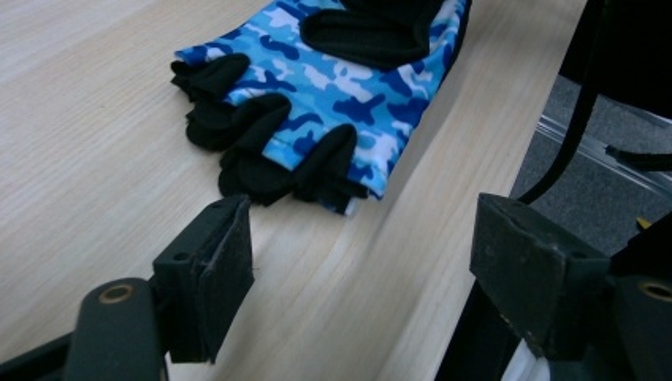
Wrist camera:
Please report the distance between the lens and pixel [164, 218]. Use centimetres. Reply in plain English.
I'd say 11.7 centimeters.

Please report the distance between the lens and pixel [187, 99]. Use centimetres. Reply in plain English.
I'd say 14.4 centimeters.

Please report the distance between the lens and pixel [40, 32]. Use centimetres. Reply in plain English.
I'd say 14.9 centimeters.

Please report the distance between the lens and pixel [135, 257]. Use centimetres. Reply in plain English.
I'd say 10.9 centimeters.

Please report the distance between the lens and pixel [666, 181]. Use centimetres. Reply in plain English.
I'd say 103.9 centimeters.

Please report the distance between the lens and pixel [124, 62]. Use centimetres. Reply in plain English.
I'd say 14.8 centimeters.

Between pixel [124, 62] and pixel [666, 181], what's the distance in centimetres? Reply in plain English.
It comes to 141.9 centimeters.

